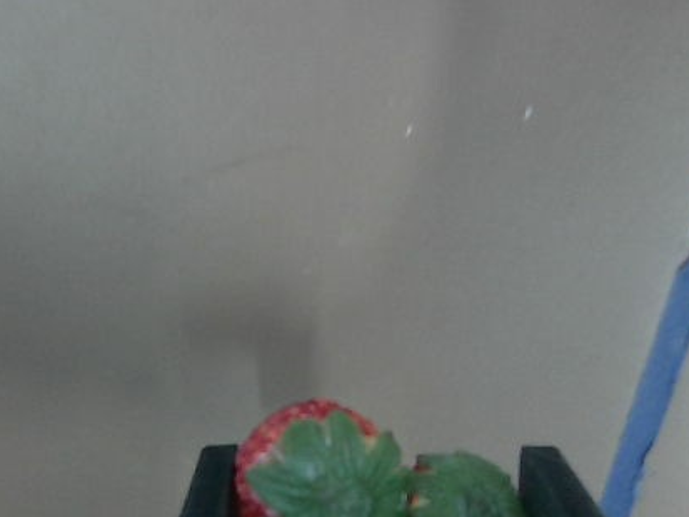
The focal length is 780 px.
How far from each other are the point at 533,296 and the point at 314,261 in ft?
0.169

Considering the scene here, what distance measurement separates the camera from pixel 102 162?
0.155 metres

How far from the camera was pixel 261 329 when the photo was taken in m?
0.171

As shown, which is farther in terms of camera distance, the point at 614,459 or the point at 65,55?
the point at 614,459

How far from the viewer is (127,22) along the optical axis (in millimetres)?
147

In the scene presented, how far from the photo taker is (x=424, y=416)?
18.5 centimetres

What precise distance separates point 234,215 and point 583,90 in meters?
0.077

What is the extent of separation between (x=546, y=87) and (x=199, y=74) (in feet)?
0.232

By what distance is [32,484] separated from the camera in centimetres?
17.4

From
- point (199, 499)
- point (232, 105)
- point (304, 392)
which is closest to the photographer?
point (199, 499)

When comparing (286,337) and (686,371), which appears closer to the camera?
(286,337)

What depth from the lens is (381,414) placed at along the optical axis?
0.183m

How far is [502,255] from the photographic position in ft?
0.574

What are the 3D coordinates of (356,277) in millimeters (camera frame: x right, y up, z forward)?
(3, -4, 171)

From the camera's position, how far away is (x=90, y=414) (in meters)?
0.171

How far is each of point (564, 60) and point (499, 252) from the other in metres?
0.042

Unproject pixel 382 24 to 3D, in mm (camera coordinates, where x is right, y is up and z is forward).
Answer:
(7, 46, 155)

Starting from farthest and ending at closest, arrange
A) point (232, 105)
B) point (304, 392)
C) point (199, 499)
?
1. point (304, 392)
2. point (232, 105)
3. point (199, 499)

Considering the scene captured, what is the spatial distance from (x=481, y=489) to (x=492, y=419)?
0.048 meters

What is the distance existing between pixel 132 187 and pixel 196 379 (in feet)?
0.148

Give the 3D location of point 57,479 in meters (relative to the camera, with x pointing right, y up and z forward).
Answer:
(-0.066, -0.051, 0.175)

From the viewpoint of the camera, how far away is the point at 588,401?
191mm

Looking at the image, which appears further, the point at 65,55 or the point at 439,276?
the point at 439,276
